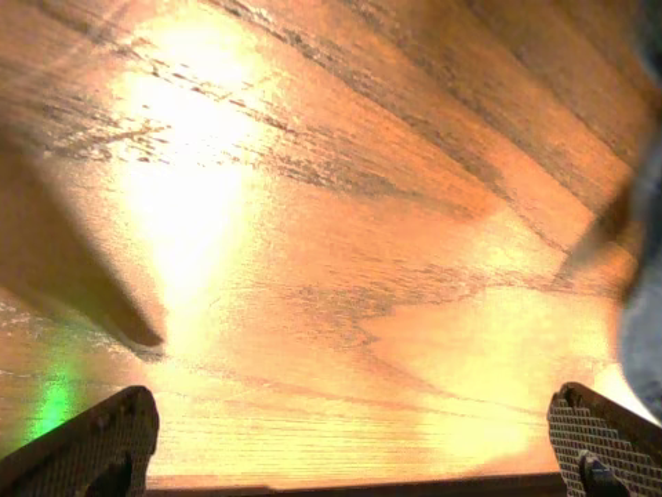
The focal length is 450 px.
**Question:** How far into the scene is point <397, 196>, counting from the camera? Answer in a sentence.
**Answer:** It's about 2.8 inches away.

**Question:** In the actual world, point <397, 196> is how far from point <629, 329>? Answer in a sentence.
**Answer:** I'd say 4.3 inches.

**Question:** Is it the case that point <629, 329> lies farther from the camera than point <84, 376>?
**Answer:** yes

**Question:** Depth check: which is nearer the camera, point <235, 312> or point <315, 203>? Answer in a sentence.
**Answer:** That would be point <315, 203>.

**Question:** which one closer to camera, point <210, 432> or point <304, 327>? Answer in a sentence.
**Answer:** The closer one is point <304, 327>.

